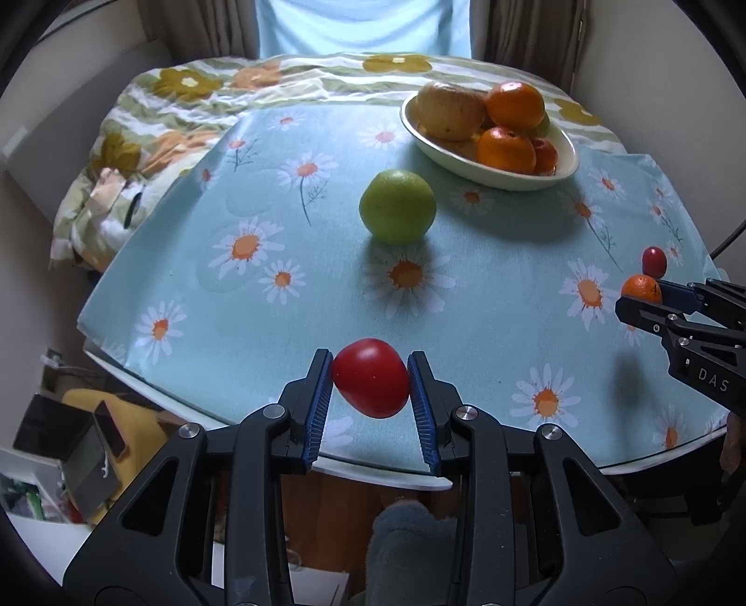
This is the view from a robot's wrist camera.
If the camera were focused on the small red tomato at (369, 373), would switching to the green apple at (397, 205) mean focusing farther away?
yes
If the two objects were actually the same size, which would look bigger in the image, the small red tomato at (369, 373) or the green apple?
the small red tomato
If the items were listed from top to bottom as they appear in the image, would the green apple come before the small red tomato at (369, 373)?
yes
